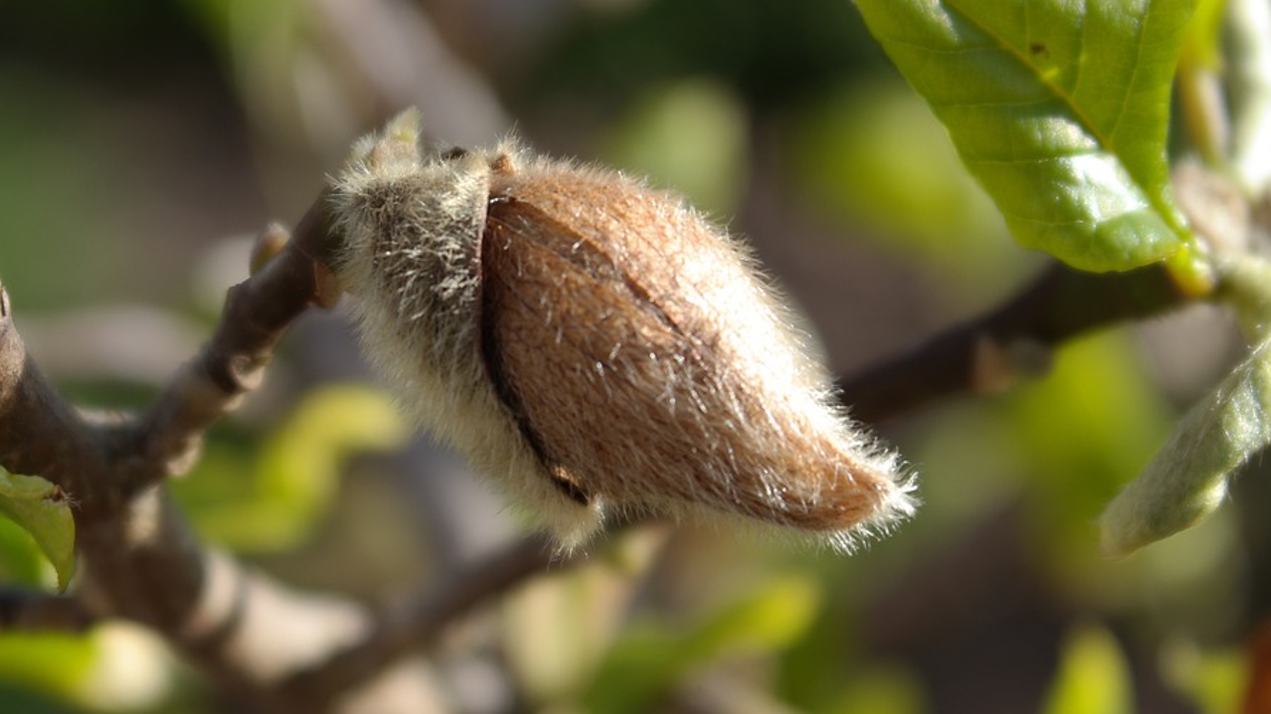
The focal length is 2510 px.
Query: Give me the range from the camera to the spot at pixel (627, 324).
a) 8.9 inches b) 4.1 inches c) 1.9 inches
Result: b
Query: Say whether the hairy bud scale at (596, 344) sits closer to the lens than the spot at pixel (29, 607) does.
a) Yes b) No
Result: a
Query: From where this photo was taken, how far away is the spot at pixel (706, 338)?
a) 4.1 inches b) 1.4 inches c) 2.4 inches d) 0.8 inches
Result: a
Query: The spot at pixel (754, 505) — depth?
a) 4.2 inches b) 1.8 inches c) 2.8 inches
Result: a
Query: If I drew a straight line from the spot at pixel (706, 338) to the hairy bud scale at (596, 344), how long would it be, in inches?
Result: 0.2 inches.
